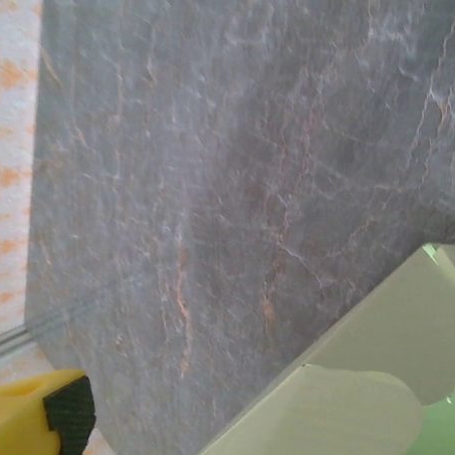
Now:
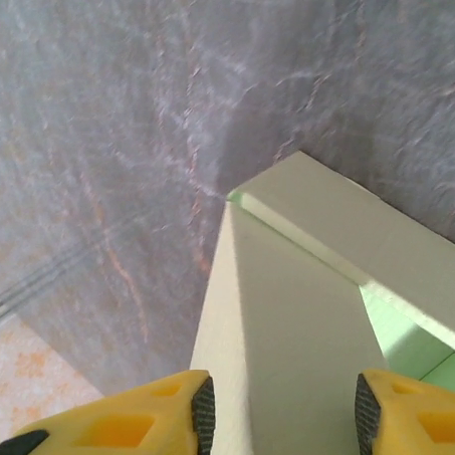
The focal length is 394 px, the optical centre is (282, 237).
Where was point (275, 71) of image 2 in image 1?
[365, 182]
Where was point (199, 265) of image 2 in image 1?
[262, 309]
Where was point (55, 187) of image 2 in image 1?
[147, 232]
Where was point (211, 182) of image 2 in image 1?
[295, 246]
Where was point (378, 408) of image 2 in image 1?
on the gripper
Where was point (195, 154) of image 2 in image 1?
[288, 225]
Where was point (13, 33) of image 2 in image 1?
[164, 123]
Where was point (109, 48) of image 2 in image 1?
[242, 146]
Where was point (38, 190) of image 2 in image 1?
[127, 233]
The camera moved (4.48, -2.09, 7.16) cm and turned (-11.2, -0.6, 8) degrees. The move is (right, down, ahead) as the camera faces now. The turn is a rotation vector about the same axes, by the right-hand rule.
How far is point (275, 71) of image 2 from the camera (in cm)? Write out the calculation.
In image 1: (365, 182)
Lens distortion: small
Without the rotation = (365, 182) rotated by (11.2, 0.6, -8) degrees = (359, 88)
Shift in x = 359 - 275 = 84 px
Pixels from centre = 359 - 282 = 77 px
Depth = (focal length · move right - pixels from centre · move ahead) / shift = (394 · 4.48 - 77 · 7.16) / 84 = (1765.12 - 551.32) / 84 = 1213.8 / 84 = 14.4 cm
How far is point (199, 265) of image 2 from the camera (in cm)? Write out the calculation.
In image 1: (262, 309)
Lens distortion: small
Without the rotation = (262, 309) rotated by (11.2, 0.6, -8) degrees = (271, 233)
Shift in x = 271 - 199 = 72 px
Pixels from centre = 271 - 282 = -11 px
Depth = (focal length · move right - pixels from centre · move ahead) / shift = (394 · 4.48 - (-11) · 7.16) / 72 = (1765.12 - (-78.76)) / 72 = 1843.88 / 72 = 25.6 cm
